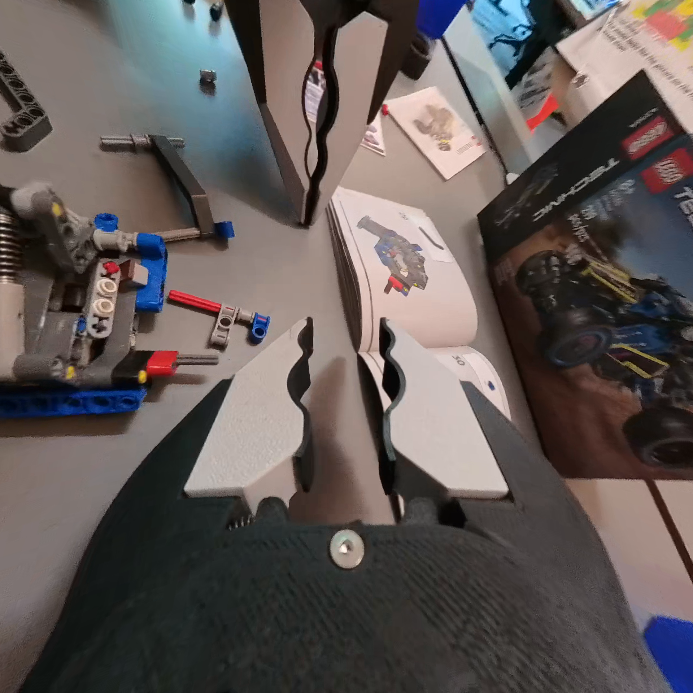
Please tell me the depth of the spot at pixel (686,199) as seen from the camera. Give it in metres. 0.170 metres
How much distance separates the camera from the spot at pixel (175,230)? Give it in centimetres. 15.4 centimetres
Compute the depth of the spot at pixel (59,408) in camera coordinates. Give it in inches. 3.8 inches
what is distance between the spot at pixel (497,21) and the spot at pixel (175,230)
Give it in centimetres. 576.6 centimetres
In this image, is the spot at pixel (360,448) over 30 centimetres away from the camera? no
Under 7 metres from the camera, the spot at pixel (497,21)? yes
